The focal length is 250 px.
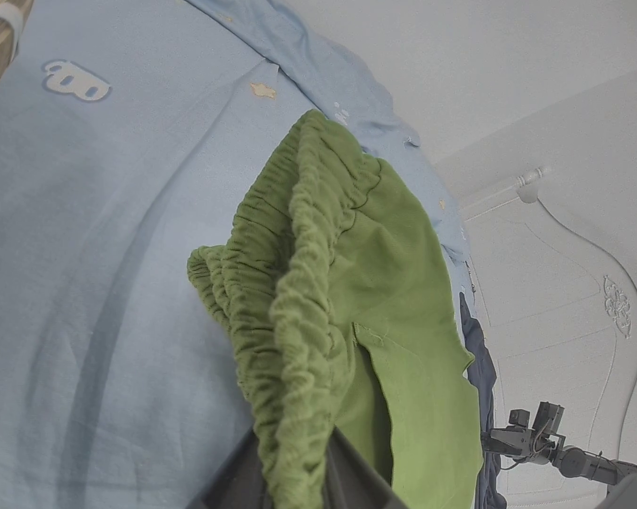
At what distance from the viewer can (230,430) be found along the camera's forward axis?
3.35 inches

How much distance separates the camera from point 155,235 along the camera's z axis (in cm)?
9.8

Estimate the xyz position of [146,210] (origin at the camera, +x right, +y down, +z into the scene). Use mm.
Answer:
(-80, -23, 99)

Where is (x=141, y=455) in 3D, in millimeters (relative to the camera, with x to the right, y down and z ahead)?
(-63, 70, 55)

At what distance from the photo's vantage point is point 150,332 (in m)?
0.080

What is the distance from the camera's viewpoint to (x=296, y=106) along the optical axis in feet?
0.986

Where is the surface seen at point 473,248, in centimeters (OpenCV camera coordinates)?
(73.1, -4.7, 107.2)

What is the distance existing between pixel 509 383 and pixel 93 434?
108.3cm

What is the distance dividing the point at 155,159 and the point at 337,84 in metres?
0.374

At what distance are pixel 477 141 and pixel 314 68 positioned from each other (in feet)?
5.064

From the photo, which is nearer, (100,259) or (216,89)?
(100,259)

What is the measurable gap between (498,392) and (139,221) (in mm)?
1086

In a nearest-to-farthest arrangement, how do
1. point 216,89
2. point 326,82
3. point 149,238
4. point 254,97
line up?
point 149,238 → point 216,89 → point 254,97 → point 326,82

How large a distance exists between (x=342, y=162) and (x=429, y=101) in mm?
1594

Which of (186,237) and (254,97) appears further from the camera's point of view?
(254,97)

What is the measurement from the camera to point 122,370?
0.213ft

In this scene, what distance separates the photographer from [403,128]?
55.6 centimetres

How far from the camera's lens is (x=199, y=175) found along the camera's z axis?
0.437ft

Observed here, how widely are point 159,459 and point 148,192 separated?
0.389 ft

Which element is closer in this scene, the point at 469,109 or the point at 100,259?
the point at 100,259

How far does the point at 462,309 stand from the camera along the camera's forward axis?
57.9cm

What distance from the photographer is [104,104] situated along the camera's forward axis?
0.099 m

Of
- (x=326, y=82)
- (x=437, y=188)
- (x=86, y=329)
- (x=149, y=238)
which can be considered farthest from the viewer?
(x=437, y=188)
